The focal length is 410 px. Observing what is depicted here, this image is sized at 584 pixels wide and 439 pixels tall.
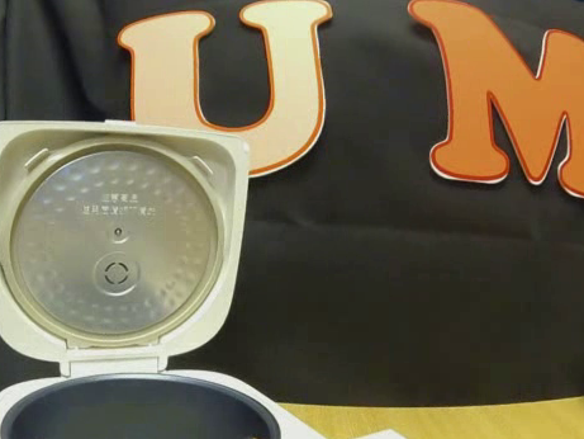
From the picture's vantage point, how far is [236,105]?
55.6 centimetres

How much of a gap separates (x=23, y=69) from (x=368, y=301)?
2.640 feet

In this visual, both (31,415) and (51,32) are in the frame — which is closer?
(31,415)

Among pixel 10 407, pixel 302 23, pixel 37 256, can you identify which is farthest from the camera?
pixel 302 23

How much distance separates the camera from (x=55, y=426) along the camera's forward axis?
0.841 ft

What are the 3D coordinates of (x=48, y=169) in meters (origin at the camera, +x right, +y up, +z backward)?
(-0.196, 0.054, -0.290)

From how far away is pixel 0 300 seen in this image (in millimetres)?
271

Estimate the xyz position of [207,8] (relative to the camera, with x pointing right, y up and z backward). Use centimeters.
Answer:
(-9.9, 39.0, -56.9)

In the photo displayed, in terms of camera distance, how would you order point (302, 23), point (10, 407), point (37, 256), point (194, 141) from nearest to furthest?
point (10, 407), point (37, 256), point (194, 141), point (302, 23)

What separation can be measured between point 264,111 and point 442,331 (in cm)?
42.8

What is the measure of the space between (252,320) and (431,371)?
0.979 ft

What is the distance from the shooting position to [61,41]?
26.95 inches

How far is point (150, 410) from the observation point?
1.082 ft

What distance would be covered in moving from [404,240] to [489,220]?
0.128 metres

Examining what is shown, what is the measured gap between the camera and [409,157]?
1.697 feet

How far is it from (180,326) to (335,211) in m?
0.266

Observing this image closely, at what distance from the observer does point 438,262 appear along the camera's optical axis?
0.529 metres

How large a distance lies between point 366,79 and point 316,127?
109 mm

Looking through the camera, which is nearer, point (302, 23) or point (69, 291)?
point (69, 291)

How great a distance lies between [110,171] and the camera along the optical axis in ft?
1.048

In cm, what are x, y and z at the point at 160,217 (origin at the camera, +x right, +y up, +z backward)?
(-11.8, 0.3, -35.1)

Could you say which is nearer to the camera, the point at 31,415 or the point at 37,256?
the point at 31,415

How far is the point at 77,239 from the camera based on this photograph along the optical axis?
312 mm
